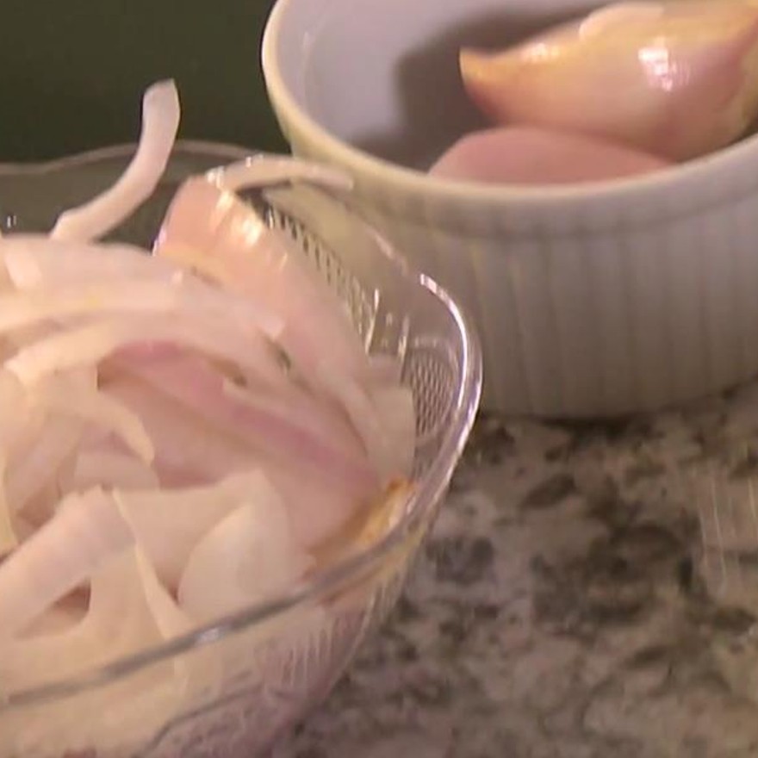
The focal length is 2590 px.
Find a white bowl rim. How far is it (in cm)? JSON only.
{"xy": [586, 190], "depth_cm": 35.1}
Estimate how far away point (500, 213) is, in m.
0.35
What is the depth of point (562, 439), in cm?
37.7
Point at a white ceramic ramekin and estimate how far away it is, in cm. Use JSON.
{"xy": [616, 240], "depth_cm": 35.6}
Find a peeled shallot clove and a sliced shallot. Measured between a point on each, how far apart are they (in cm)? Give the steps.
Peeled shallot clove: pixel (639, 75), depth ≈ 37.9 cm
Sliced shallot: pixel (133, 173), depth ≈ 36.0 cm
Difference across the image ≈ 7.2 cm
Depth difference = 37.9 - 36.0 = 1.9 cm
Distance = sqrt(difference across the image^2 + depth difference^2) = sqrt(7.2^2 + 1.9^2) = 7.4 cm
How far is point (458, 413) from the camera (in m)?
0.33
